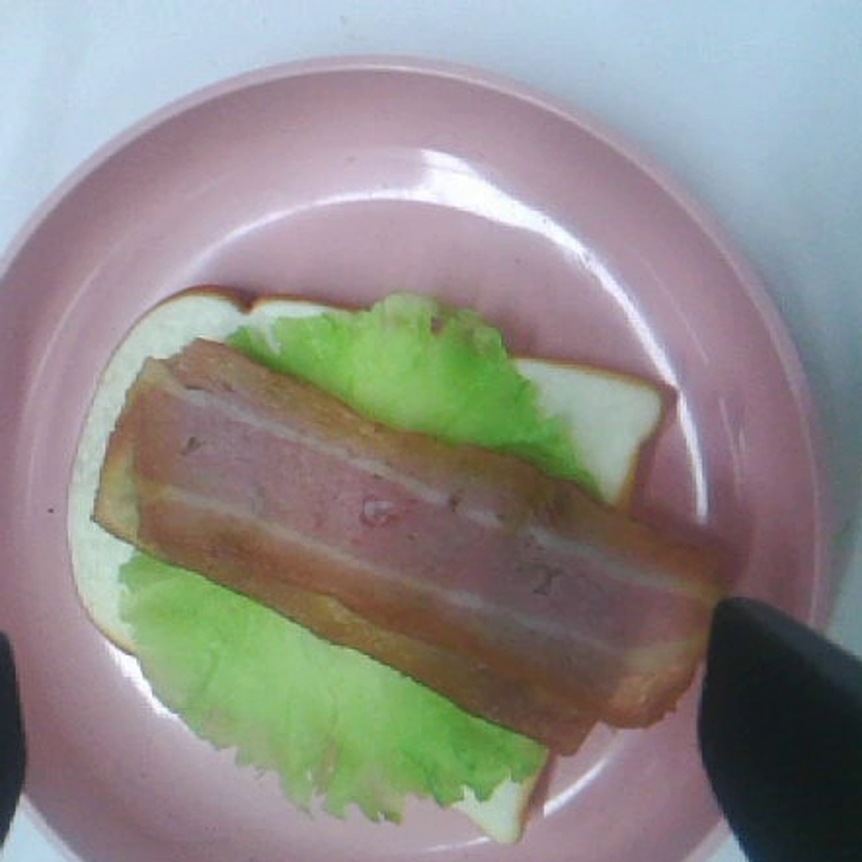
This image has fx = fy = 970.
Q1. fingertips to the plate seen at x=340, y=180 under 30 cm? Reply YES or NO.
A1. YES

Q2. What lateral correction lines the TCP up with the bacon strip seen at x=484, y=576? Measure in cm.
A2. right by 3.3

Q3. Suppose you drive the end effector forward by 15 cm. Would you still come up short of the bacon strip seen at x=484, y=576? Reply YES or NO.
A3. NO

